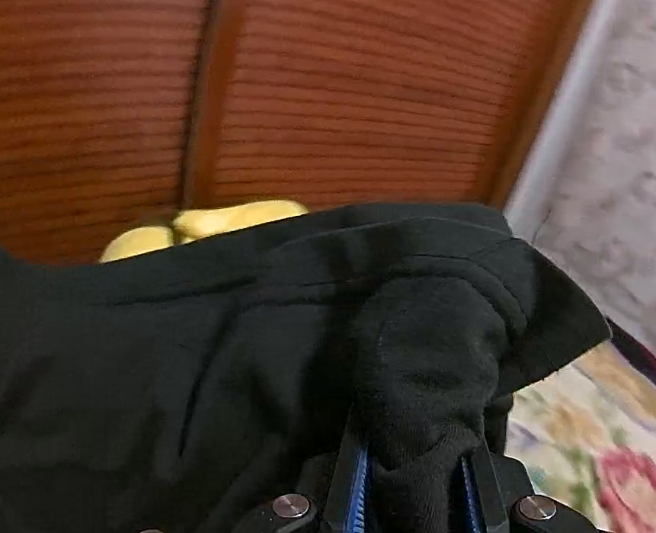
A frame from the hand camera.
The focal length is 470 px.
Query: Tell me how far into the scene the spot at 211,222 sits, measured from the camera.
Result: 0.67 metres
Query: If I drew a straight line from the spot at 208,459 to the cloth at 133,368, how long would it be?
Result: 0.04 metres
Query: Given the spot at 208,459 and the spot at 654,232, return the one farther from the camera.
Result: the spot at 654,232
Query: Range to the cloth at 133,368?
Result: 0.15 metres
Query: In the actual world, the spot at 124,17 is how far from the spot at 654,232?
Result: 1.81 metres
